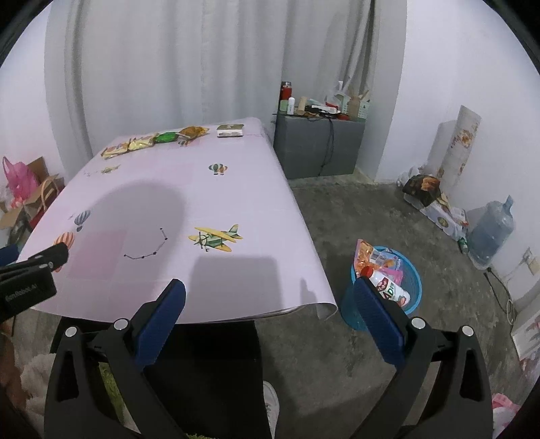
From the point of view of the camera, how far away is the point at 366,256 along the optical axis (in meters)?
0.556

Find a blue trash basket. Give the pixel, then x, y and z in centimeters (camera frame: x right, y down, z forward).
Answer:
[415,282], at (46.7, 18.8, 51.6)

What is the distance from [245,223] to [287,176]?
1.041m

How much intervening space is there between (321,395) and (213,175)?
67.4 centimetres

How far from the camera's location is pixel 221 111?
1.033 m

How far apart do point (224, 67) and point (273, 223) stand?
103.2cm

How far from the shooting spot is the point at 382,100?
1.033m

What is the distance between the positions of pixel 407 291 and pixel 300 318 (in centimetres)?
37.4

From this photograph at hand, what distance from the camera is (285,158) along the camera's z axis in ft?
3.878

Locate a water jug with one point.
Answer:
[491,230]

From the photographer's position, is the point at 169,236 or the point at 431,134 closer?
the point at 169,236

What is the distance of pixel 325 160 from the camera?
124.4cm

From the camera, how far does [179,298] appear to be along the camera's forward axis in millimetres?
96

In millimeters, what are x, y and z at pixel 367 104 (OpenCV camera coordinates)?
(642, -769, 1070)

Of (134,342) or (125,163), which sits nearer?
(134,342)

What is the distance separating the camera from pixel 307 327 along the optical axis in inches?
24.88

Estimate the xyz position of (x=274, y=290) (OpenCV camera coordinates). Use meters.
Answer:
(0.008, 0.070, 0.209)

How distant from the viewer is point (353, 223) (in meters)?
1.015

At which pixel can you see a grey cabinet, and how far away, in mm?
(317, 148), 1168 mm

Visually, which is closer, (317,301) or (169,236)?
(317,301)
